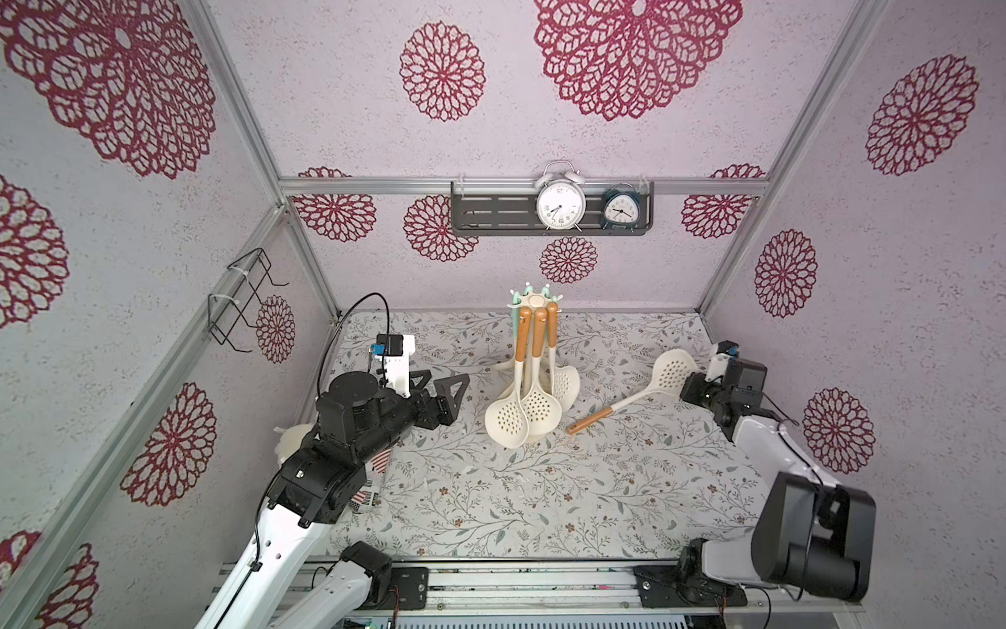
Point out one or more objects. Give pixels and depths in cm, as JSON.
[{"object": "white alarm clock", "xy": [561, 201], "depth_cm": 88.9}, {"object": "dark green alarm clock", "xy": [622, 209], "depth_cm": 91.3}]
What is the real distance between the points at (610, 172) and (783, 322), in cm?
55.5
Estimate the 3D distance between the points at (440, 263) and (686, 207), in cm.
68.2
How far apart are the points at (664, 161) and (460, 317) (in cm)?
69.2
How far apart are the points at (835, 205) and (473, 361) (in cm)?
88.7
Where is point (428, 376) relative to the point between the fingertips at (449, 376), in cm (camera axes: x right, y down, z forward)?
-3.9, 0.1, 2.0
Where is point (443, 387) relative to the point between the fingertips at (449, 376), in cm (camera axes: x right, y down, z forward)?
0.4, 0.9, -9.8
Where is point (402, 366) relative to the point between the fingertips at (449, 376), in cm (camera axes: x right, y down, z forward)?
-5.5, -2.0, -9.3
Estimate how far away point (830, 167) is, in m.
0.807
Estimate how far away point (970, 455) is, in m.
0.569
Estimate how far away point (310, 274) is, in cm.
112.5
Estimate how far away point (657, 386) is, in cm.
95.2
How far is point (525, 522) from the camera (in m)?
0.837
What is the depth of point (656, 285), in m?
1.226
